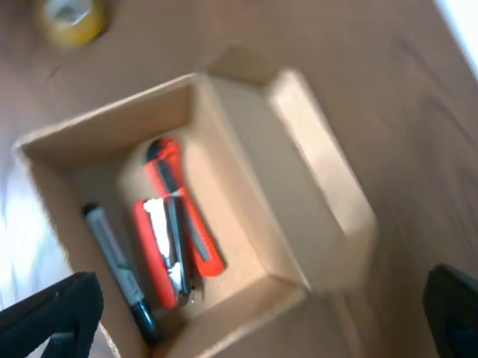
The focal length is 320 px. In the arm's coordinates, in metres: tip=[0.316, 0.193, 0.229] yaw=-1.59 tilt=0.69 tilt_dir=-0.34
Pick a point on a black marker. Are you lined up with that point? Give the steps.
Black marker: at (113, 261)
Spot straight below the gripper: (197, 263)
Offset right in the picture ~ -0.078 m
Offset up in the picture ~ 0.003 m
Picture right, in the arm's axes = (cos(yaw), sin(yaw)) = (cos(-1.59), sin(-1.59)) = (-0.019, -1.000)
Picture up, in the arm's axes = (-sin(yaw), cos(yaw)) = (1.000, -0.019)
Move = offset right * picture right + offset up * picture up = -0.078 * (-0.019, -1.000) + 0.003 * (1.000, -0.019) = (0.004, 0.078) m
Target = tip + move = (0.316, 0.193) + (0.004, 0.078) = (0.320, 0.271) m
Length of the move = sqrt(0.004**2 + 0.078**2) = 0.078 m
Lined up (within 0.02 m)? 0.078 >= 0.02, so no
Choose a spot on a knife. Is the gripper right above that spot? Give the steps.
Knife: at (197, 239)
Spot straight below the gripper: (197, 263)
Offset right in the picture ~ -0.001 m
Offset up in the picture ~ 0.023 m
Picture right, in the arm's axes = (cos(yaw), sin(yaw)) = (cos(-1.59), sin(-1.59)) = (-0.019, -1.000)
Picture up, in the arm's axes = (-sin(yaw), cos(yaw)) = (1.000, -0.019)
Move = offset right * picture right + offset up * picture up = -0.001 * (-0.019, -1.000) + 0.023 * (1.000, -0.019) = (0.023, 0.001) m
Target = tip + move = (0.316, 0.193) + (0.023, 0.001) = (0.339, 0.194) m
Length of the move = sqrt(0.023**2 + 0.001**2) = 0.023 m
Lined up (within 0.02 m)? 0.023 >= 0.02, so no
